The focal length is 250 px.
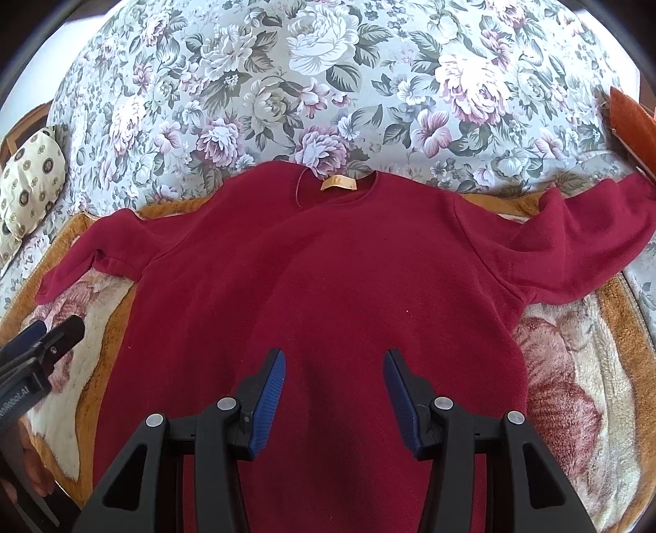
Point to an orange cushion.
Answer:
(630, 122)

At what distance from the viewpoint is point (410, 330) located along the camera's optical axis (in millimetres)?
160

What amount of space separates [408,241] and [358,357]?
12.3 centimetres

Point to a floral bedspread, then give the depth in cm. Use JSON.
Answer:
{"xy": [328, 89], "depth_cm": 25.6}

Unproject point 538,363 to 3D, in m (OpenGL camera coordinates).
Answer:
(0.156, -0.054, -0.136)

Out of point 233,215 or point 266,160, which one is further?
point 266,160

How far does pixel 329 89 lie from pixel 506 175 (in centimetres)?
27.4

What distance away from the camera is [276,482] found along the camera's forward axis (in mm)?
107

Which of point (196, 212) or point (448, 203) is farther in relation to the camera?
point (196, 212)

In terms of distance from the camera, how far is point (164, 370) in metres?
0.154

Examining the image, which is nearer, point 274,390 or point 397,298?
point 274,390

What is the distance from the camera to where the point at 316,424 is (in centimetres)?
12.8

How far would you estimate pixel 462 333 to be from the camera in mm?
151

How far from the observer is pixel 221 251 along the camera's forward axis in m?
0.234

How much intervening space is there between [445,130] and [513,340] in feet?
0.912

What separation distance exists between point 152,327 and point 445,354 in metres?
0.229

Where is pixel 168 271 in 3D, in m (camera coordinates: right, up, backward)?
(-0.163, 0.020, -0.217)

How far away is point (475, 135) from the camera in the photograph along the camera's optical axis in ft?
0.830

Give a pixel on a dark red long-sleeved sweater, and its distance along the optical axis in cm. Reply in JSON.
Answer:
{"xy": [328, 279], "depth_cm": 19.3}

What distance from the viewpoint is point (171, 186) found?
345mm
